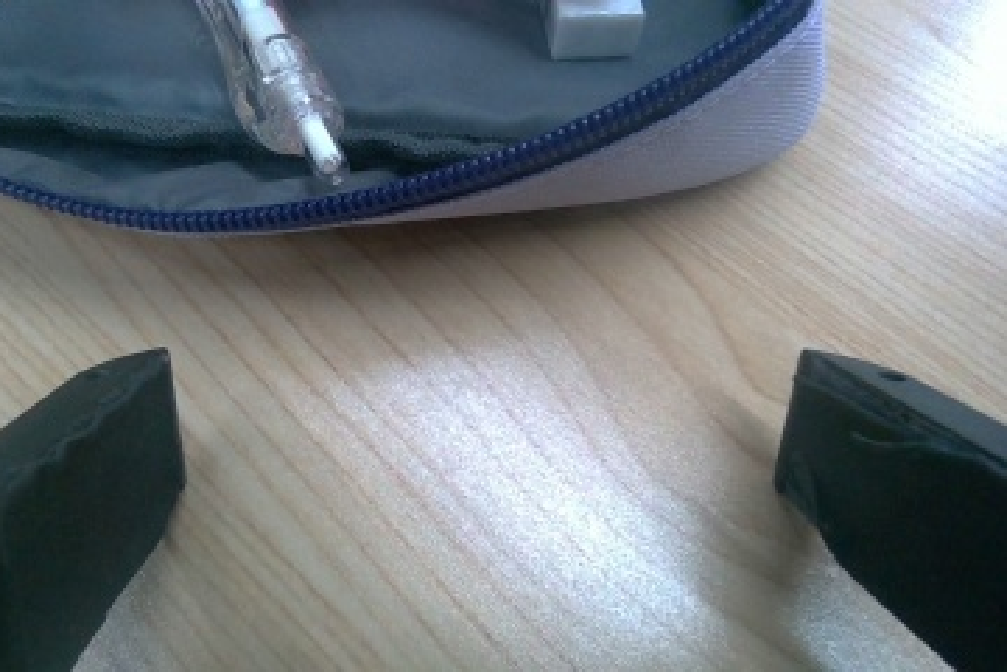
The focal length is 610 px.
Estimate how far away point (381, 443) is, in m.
0.100
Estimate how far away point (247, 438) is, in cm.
10.0
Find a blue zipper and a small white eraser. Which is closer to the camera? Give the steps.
Blue zipper: pixel (530, 158), depth: about 8.7 cm
Small white eraser: pixel (611, 35), depth: about 12.5 cm
Comparison: 8.7 < 12.5
Answer: blue zipper
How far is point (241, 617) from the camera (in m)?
0.088
